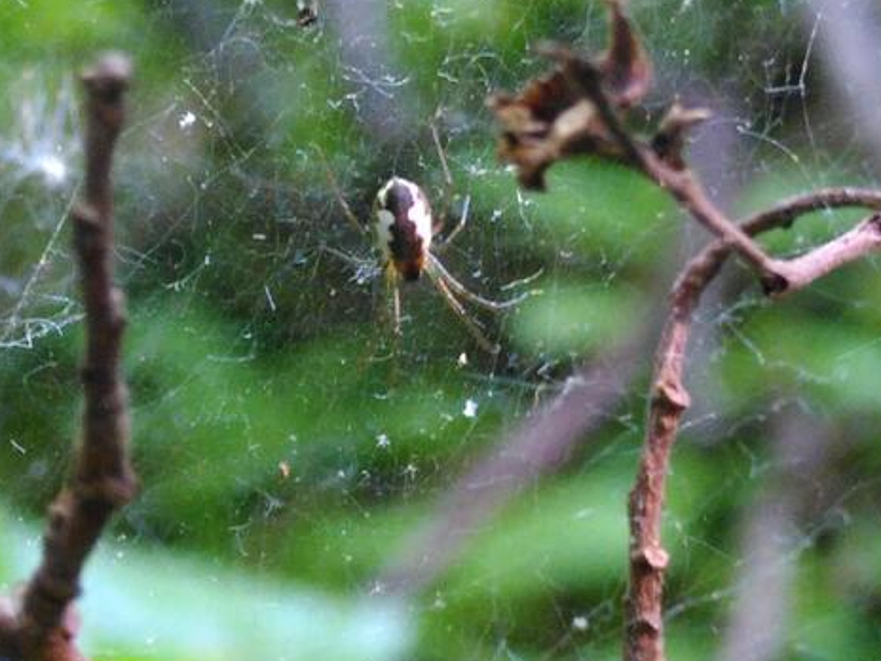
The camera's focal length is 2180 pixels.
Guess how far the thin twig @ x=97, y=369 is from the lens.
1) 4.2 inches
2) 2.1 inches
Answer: 1) 4.2 inches
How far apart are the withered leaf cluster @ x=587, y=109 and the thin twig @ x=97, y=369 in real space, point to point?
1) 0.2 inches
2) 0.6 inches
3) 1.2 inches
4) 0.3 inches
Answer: 3) 1.2 inches
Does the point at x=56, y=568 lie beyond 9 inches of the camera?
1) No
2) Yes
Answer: 1) No
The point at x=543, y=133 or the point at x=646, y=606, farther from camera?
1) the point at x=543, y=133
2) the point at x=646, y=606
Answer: 2) the point at x=646, y=606
